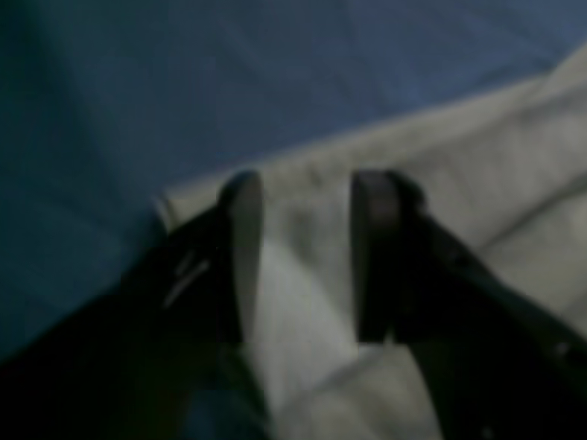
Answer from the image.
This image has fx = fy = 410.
Prompt: Which is closer: the spot at column 348, row 339, the spot at column 25, row 299?
Response: The spot at column 25, row 299.

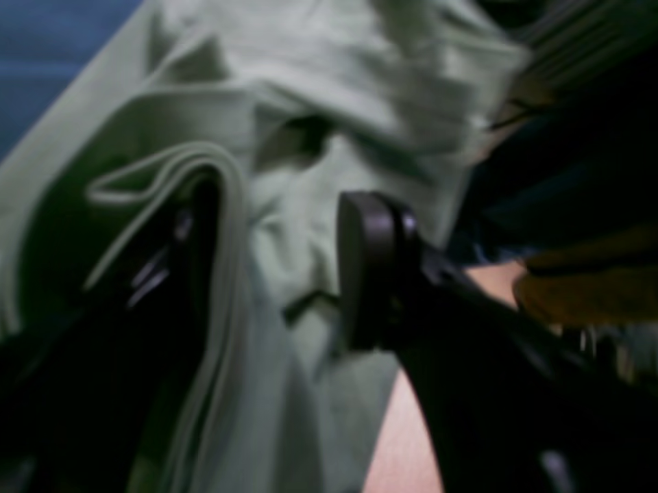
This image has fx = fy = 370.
Prompt: Which is closer: the spot at column 263, row 433, the spot at column 7, row 305?
Response: The spot at column 7, row 305.

